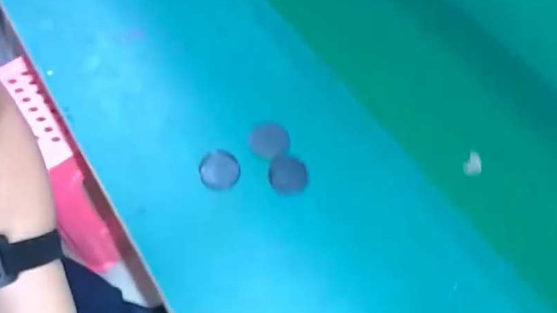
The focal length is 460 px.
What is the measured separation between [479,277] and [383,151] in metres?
0.25

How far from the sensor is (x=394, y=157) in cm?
79.9

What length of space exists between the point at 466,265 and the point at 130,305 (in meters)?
0.81

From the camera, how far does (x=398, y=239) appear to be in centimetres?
74.9

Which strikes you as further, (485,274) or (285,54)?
(285,54)

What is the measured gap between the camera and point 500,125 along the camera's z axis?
82.3 centimetres

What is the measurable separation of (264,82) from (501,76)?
43.6 cm

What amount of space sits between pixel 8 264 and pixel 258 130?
1.139ft

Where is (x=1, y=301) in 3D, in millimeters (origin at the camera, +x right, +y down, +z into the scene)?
(-193, 101, 317)

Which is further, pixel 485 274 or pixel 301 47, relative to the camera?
pixel 301 47

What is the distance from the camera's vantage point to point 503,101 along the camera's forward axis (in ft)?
2.71

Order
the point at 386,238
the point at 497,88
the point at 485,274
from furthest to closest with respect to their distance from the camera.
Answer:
the point at 497,88, the point at 386,238, the point at 485,274

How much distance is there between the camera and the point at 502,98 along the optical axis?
82.6 cm

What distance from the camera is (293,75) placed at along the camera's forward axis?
80.7cm

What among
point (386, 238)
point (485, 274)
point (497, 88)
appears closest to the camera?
point (485, 274)

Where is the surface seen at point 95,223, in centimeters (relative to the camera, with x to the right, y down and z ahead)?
(-44.5, 16.1, 110.7)

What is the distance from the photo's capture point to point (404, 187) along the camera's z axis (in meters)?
0.79

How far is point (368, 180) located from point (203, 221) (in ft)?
1.04

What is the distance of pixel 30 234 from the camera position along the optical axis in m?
0.33

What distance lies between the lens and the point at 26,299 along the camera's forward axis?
32.2cm

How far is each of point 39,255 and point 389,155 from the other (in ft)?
1.97

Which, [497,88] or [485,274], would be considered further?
[497,88]

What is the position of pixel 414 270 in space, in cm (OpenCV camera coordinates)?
(21.2, 17.6, 71.9)
